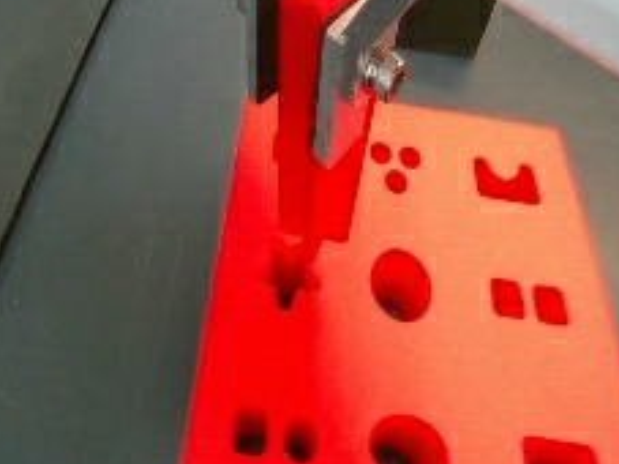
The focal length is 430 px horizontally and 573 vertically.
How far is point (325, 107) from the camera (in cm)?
13.3
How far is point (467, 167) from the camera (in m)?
0.289
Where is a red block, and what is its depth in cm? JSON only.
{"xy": [451, 367], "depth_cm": 22.7}
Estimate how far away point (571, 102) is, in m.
0.393
